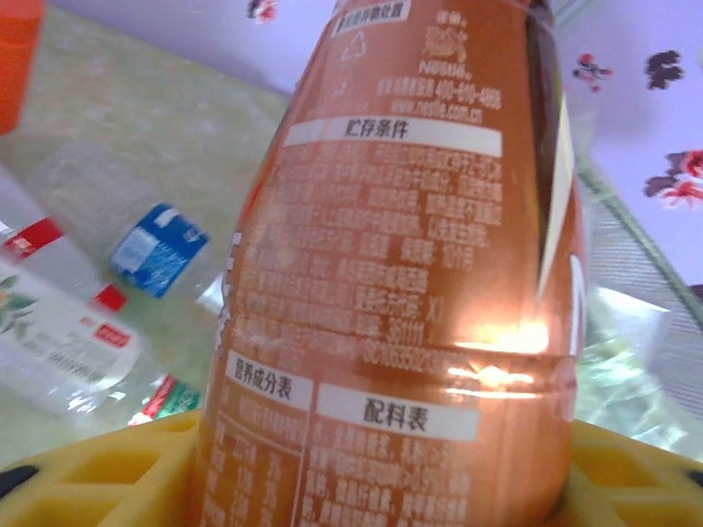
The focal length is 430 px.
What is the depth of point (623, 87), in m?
0.67
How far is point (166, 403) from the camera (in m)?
0.26
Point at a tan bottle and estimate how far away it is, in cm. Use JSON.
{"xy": [393, 384], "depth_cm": 5.3}
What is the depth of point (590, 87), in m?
0.70
